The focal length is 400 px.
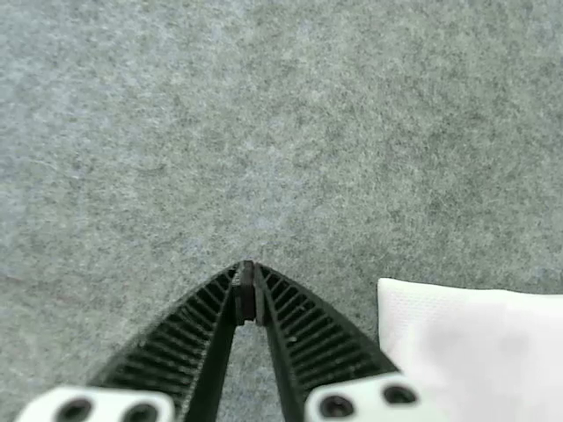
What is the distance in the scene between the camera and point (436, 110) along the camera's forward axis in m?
0.168

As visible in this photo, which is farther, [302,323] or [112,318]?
[112,318]

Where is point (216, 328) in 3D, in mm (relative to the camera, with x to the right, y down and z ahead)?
(-14, 30, 99)

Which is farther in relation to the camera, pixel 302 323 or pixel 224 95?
pixel 224 95

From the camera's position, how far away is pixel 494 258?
6.46 inches

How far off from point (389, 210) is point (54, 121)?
0.442 ft

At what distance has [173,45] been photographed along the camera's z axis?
0.527 feet

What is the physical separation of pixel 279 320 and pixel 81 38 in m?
0.134

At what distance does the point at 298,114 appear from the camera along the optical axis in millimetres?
162

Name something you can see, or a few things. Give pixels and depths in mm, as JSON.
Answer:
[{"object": "white shirt", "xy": [476, 342], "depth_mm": 154}]

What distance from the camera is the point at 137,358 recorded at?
0.085 meters

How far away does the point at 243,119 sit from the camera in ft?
0.525

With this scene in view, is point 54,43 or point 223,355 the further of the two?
point 54,43

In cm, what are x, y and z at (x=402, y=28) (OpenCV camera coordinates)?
(5.5, -7.6, 17.0)

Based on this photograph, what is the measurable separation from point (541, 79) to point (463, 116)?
41 millimetres

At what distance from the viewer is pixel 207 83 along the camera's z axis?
0.526 ft

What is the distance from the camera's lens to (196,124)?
6.23 inches

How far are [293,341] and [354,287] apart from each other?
2.80 inches
